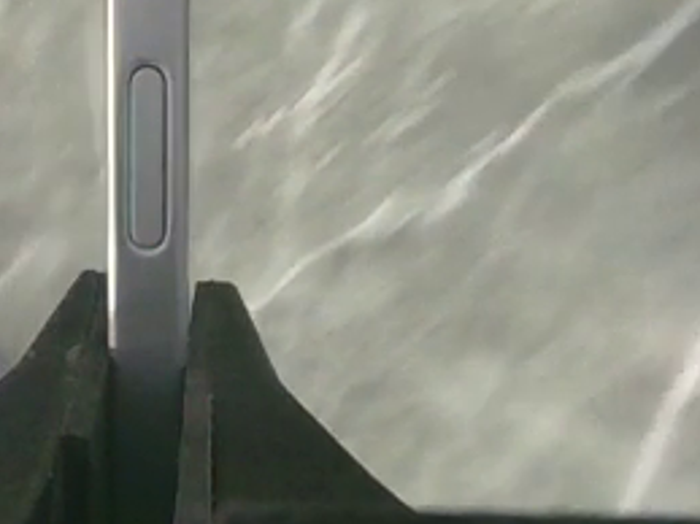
**Question:** How far apart are the point at (309, 90) and the point at (582, 311) in real space, point to point?
a. 8.4 cm
b. 1.0 cm
c. 4.1 cm
d. 2.0 cm
**Answer:** a.

**Question:** Give the 3D distance separating the point at (641, 293) and the point at (82, 55).
a. 114.8 cm
b. 35.1 cm
c. 63.5 cm
d. 19.4 cm
**Answer:** d.

**Question:** Say the depth of the point at (674, 144).
a. 9.9 cm
b. 21.0 cm
**Answer:** b.

**Question:** the camera and the point at (352, 344) more than 20 cm apart?
a. Yes
b. No
**Answer:** a.

**Question:** Depth to the point at (641, 293), please.
a. 22.2 cm
b. 11.4 cm
**Answer:** a.

**Question:** What depth would a depth sensor at the camera report for the point at (577, 20)?
a. 102.7 cm
b. 21.8 cm
c. 47.4 cm
d. 222.7 cm
**Answer:** b.

**Question:** What depth would a depth sensor at the camera report for the point at (582, 311)?
a. 23.3 cm
b. 46.1 cm
c. 91.3 cm
d. 180.9 cm
**Answer:** a.

**Question:** Based on this photo, what's the distance between the point at (577, 20) and the point at (674, 144)?
a. 0.8 cm
b. 2.9 cm
c. 5.5 cm
d. 1.6 cm
**Answer:** b.

